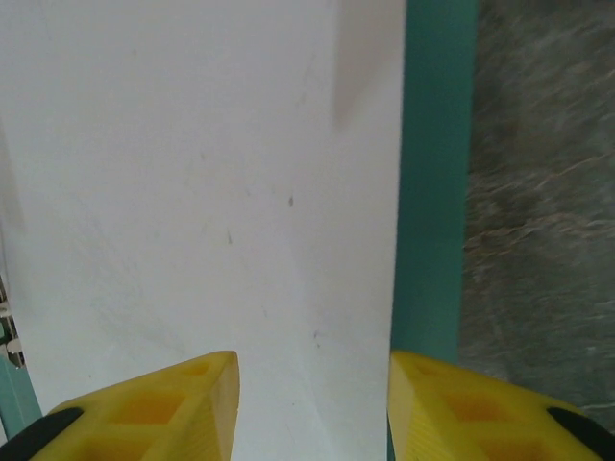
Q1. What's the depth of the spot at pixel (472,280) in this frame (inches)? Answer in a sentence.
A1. It's 4.6 in away.

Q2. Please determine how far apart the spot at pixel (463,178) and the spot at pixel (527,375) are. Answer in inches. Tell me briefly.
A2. Around 2.7 in.

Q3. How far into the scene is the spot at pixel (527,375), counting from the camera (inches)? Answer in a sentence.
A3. I'd estimate 4.7 in.

